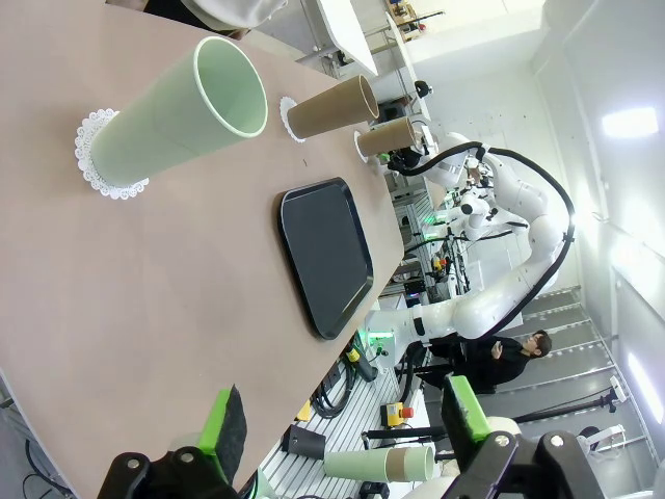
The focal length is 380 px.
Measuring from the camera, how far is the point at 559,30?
285.1 cm

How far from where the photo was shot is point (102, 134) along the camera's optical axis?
0.287 meters

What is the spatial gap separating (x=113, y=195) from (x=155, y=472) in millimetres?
306

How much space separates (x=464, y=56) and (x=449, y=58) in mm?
193

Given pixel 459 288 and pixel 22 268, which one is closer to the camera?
pixel 22 268

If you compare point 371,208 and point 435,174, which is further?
point 435,174

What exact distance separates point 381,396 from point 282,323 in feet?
2.657

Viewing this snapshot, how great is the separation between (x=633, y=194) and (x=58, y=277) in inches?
137.40

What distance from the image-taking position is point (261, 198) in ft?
1.807

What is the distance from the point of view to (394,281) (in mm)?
2992

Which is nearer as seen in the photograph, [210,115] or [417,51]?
[210,115]

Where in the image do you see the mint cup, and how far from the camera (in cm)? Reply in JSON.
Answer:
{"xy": [177, 120], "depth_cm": 24.1}

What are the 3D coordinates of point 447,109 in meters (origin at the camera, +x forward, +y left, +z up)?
(5.191, -1.708, 2.137)

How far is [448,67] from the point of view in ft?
13.261

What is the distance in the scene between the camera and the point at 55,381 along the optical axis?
8.88 inches

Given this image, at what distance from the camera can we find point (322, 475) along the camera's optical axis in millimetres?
773

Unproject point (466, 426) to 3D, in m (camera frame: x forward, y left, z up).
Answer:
(0.095, -0.038, -0.050)

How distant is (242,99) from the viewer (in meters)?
0.300
